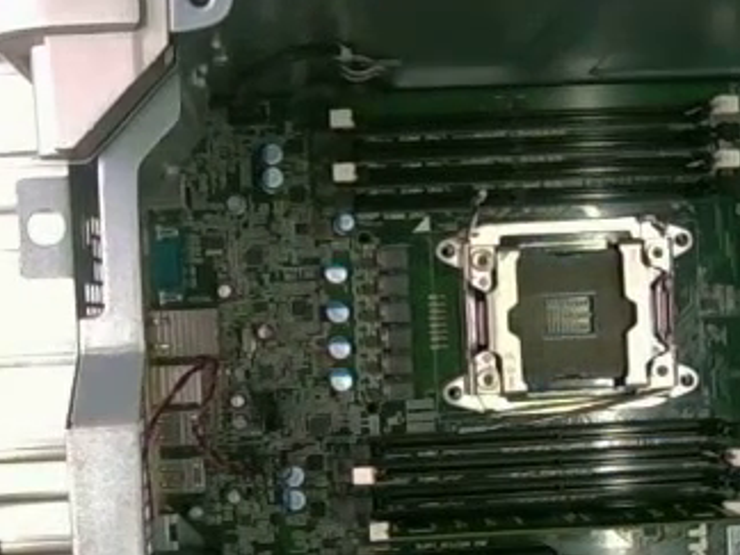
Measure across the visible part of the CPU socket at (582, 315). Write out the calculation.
Physical size: about 8.2 cm
Edge pixels: (468, 321), (673, 311)
Size in the image = sqrt((673 - 468)^2 + (321 - 311)^2) = 205 px
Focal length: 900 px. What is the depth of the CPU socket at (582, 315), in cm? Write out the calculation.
Distance = focal length * physical size / size in the image = 900 * 8.2 / 205 = 36.0 cm
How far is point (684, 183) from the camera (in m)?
0.352
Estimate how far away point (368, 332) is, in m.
0.351
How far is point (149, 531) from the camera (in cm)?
20.7
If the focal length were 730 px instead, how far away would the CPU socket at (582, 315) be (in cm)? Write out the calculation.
Distance = focal length * physical size / size in the image = 730 * 8.2 / 205 = 29.2 cm
